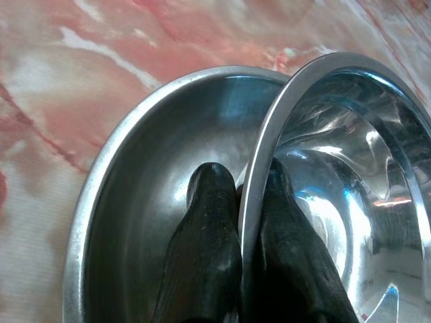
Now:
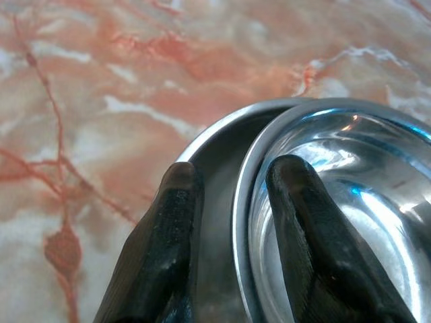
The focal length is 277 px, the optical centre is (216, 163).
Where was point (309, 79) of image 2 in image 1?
[281, 64]
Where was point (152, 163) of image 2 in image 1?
[108, 110]
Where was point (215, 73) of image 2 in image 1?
[189, 35]
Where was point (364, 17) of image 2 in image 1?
[336, 23]
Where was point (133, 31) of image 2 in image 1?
out of view
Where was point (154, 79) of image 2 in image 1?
[123, 23]
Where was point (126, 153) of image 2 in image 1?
[79, 93]
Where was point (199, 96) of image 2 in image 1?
[170, 54]
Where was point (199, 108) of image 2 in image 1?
[169, 65]
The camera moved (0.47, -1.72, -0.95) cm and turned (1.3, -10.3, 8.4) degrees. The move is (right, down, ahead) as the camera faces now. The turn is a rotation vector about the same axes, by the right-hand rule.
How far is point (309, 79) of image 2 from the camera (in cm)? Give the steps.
Match in image 1: (281, 64)
Lens distortion: small
Corrected for the turn = (281, 64) rotated by (-1.3, 10.3, -8.4) degrees = (320, 53)
Parallax in y = 53 - 79 = -26 px
Pixels from centre = 53 - 163 = -110 px
Depth = (focal length * move down - pixels from centre * move ahead) / parallax = (277 * (-1.72) - (-110) * (-0.95)) / (-26) = (-476.44 - 104.5) / (-26) = -580.94 / (-26) = 22.3 cm
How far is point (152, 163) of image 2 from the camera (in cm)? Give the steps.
Match in image 1: (108, 110)
Lens distortion: small
Corrected for the turn = (108, 110) rotated by (-1.3, 10.3, -8.4) degrees = (157, 131)
Parallax in y = 131 - 163 = -32 px
Pixels from centre = 131 - 163 = -32 px
Depth = (focal length * move down - pixels from centre * move ahead) / parallax = (277 * (-1.72) - (-32) * (-0.95)) / (-32) = (-476.44 - 30.4) / (-32) = -506.84 / (-32) = 15.8 cm
